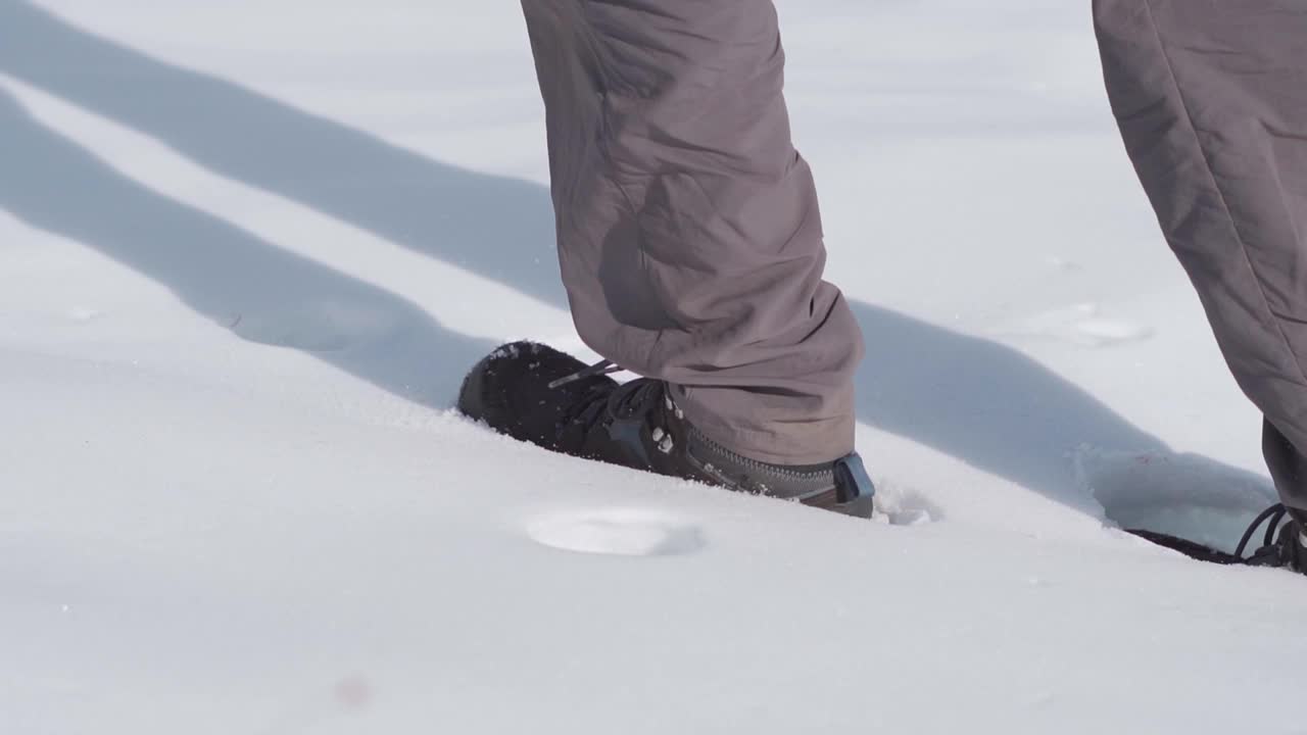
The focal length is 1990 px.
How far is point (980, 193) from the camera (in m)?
1.72
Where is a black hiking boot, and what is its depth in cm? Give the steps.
Pixel: (635, 428)
Edges: (467, 377), (871, 502)
Size in pixels = sqrt((871 - 467)^2 + (502 - 377)^2) = 423 px
Actual size: about 28.0 cm
Distance = focal length * actual size / size in pixels = 1990 * 28.0 / 423 = 131.7 cm
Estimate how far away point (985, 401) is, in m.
1.41
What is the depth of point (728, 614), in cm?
99.4
